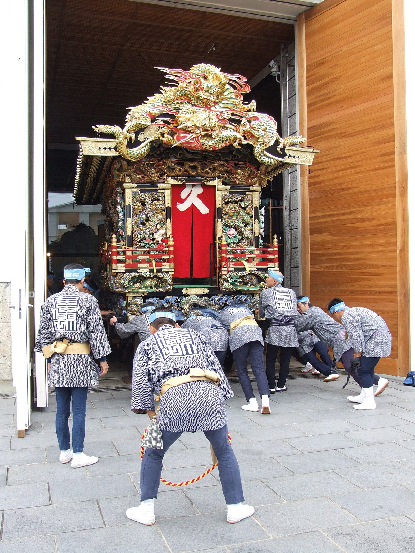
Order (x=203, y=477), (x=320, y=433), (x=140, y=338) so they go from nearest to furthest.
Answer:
(x=203, y=477)
(x=320, y=433)
(x=140, y=338)

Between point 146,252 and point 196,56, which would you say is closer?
point 146,252

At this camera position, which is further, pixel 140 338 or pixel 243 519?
pixel 140 338

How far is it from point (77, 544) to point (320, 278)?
21.4 feet

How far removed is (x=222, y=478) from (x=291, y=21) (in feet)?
28.3

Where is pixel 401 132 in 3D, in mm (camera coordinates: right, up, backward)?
(2831, 2095, -7055)

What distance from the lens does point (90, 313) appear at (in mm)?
3885

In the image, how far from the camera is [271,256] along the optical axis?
7.96 m

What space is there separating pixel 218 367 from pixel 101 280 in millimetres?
6930

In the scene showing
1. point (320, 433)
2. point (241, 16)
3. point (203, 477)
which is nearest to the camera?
point (203, 477)

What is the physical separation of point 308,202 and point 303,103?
1779mm

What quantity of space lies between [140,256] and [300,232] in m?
3.16

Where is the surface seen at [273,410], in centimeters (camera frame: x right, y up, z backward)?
(74, -149, -540)

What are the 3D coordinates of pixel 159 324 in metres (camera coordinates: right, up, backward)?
(-0.31, -0.31, -3.17)

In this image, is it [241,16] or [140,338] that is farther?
[241,16]

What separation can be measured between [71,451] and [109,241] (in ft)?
18.5

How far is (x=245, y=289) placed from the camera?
7.76m

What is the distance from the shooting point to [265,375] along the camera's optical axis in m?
5.57

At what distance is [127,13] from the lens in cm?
862

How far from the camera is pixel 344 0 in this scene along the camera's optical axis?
791 centimetres

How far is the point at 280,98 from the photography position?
1080 cm

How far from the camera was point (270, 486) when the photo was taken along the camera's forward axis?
3.37m

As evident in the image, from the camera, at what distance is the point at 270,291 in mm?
6195
